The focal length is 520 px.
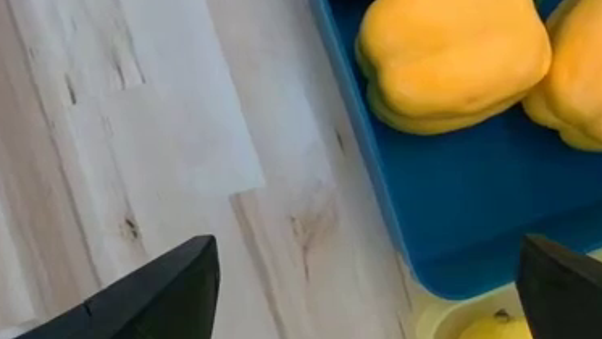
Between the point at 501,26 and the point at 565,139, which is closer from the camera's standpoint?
the point at 501,26

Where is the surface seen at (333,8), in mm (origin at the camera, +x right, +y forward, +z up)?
(18, 281, 86)

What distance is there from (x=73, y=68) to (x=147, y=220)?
0.088 m

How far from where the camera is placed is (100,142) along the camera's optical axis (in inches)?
10.81

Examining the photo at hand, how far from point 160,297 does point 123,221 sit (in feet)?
0.677

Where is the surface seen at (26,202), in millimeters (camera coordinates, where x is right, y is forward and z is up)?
(-140, 271, -17)

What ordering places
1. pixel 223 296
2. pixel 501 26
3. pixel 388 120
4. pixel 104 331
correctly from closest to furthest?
pixel 104 331 → pixel 501 26 → pixel 388 120 → pixel 223 296

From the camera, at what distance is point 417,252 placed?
27.7 cm

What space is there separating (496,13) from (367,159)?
3.66 inches

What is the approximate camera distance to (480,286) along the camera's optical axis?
215mm

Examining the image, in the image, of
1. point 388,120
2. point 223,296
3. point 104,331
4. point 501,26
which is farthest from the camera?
point 223,296

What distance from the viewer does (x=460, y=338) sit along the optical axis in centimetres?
25.7

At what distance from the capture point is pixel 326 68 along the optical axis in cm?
28.2

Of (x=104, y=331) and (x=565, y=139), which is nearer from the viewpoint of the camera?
(x=104, y=331)

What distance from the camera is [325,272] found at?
275 mm

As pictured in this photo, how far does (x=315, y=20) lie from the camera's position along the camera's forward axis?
0.283 metres

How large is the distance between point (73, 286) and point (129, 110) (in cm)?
9.4

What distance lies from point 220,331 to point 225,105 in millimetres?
118

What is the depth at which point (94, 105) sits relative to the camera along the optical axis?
0.905 feet

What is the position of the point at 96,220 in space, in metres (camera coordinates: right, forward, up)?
(-0.105, 0.272, -0.026)

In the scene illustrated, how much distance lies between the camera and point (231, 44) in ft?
0.923

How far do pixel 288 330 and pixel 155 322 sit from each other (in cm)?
20.5

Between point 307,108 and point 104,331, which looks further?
point 307,108
